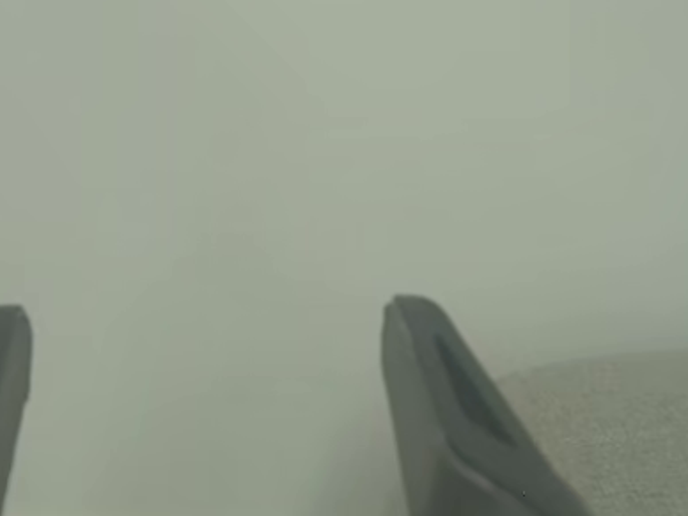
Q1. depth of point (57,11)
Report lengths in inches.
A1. About 18.2 inches from the camera.

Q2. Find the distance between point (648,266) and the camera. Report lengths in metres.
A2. 0.563 metres, roughly.

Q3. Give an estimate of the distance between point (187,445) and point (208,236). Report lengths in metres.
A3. It comes to 0.177 metres.

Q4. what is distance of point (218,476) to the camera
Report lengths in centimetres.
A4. 64.2 centimetres.

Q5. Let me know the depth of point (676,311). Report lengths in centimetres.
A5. Roughly 58.0 centimetres.

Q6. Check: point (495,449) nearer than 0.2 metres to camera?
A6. Yes.

